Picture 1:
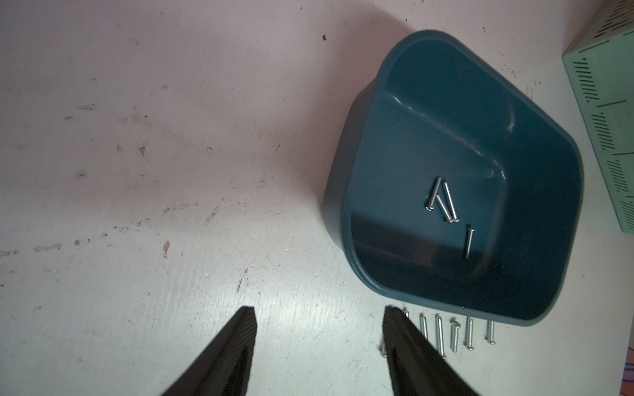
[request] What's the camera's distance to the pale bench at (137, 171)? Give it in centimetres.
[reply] The pale bench at (137, 171) has a depth from the camera of 14 cm.
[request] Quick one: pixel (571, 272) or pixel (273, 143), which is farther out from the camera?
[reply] Of pixel (273, 143) and pixel (571, 272), the camera is farther from pixel (571, 272).
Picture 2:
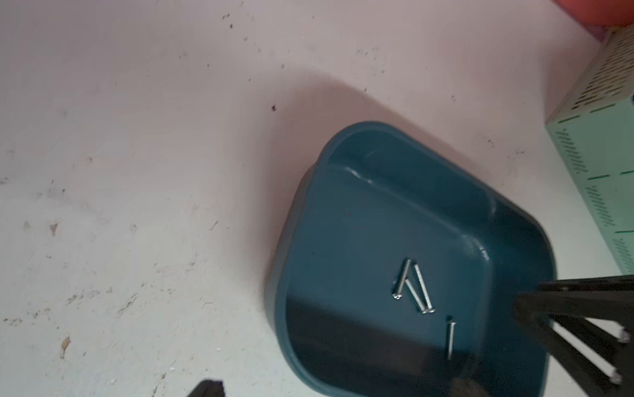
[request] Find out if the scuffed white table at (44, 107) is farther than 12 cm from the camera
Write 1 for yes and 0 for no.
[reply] 1
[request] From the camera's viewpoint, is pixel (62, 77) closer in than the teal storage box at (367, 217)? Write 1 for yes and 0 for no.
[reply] 1
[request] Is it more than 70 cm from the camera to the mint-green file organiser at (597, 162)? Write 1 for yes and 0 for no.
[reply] 0
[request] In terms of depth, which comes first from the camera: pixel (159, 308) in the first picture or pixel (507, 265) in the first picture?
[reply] Between pixel (159, 308) in the first picture and pixel (507, 265) in the first picture, the one more in the foreground is pixel (159, 308) in the first picture.
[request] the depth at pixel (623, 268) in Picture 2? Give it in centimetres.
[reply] The distance between the lens and pixel (623, 268) in Picture 2 is 46 cm.
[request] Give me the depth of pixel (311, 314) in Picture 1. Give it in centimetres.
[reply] The camera is separated from pixel (311, 314) in Picture 1 by 19 cm.
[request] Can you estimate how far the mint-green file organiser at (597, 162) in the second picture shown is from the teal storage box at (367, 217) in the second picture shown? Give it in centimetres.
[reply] The distance of the teal storage box at (367, 217) in the second picture shown from the mint-green file organiser at (597, 162) in the second picture shown is about 32 cm.
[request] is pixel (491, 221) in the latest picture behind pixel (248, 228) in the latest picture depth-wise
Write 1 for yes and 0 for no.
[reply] 1
